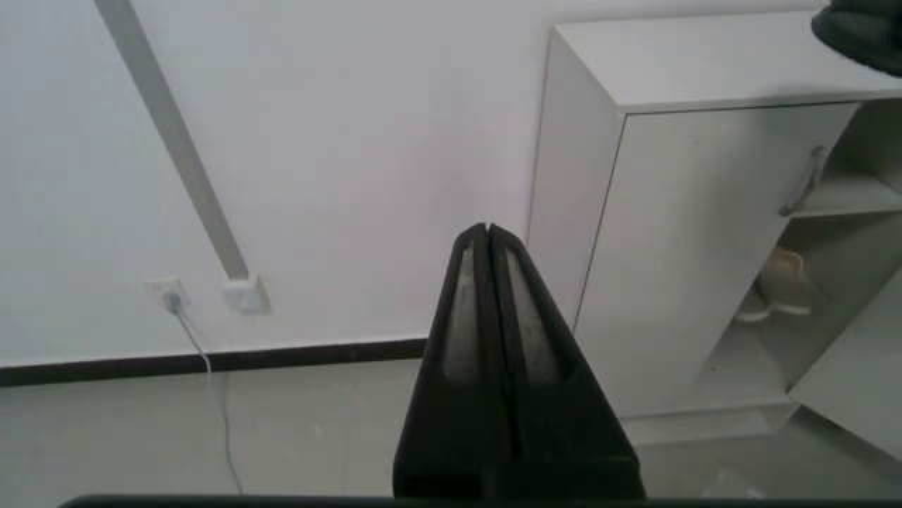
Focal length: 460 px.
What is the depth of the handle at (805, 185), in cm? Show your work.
Real span ≈ 8.5 cm
Endpoints: (789, 216), (824, 151)
Span in pixels = √((824 - 789)² + (216 - 151)²) = 74 px
Distance from the camera = focal length × real span / span in pixels = 460 × 8.5 / 74 = 52.8 cm
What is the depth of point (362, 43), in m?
0.685
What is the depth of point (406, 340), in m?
1.149
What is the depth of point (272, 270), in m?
0.967
